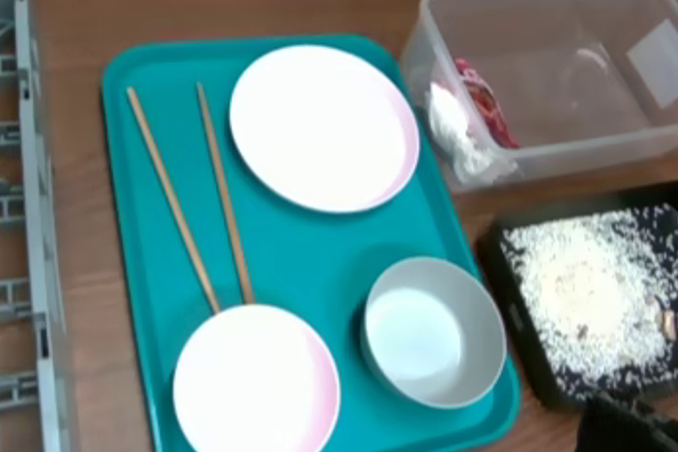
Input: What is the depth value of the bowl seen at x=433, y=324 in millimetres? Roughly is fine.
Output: About 539 mm.
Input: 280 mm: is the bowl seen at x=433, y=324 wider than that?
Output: No
